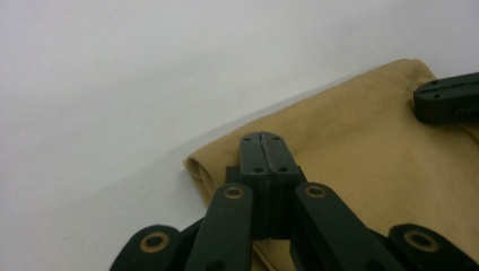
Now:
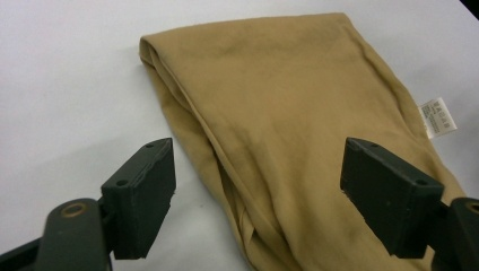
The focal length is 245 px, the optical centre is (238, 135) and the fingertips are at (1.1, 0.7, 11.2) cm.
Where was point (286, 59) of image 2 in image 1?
[360, 142]
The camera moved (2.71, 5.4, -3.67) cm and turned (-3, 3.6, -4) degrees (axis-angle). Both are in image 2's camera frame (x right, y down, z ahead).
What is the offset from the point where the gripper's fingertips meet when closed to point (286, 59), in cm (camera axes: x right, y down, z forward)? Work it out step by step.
In image 1: (360, 142)
Lens distortion: small
Corrected for the turn = (360, 142) rotated by (3, -3.6, 4) degrees = (341, 137)
Parallax in y = 137 - 59 = 78 px
Pixels from centre = 137 - 135 = 2 px
Depth = (focal length * move down - pixels from centre * move ahead) / parallax = (245 * 5.4 - 2 * (-3.67)) / 78 = (1323 - (-7.34)) / 78 = 1330.34 / 78 = 17.1 cm
Right of the camera = (x - centre x) * depth / focal length = (286 - 238) * 17.1 / 245 = 3.4 cm
Down from the camera = (y - centre y) * depth / focal length = (59 - 135) * 17.1 / 245 = -5.3 cm
Offset = (right, down, depth) - fingertips = (3.4, -5.3, 17.1) - (1.1, 0.7, 11.2) = (2.3, -6.0, 5.9) cm
Is that point where the fingertips would close? no
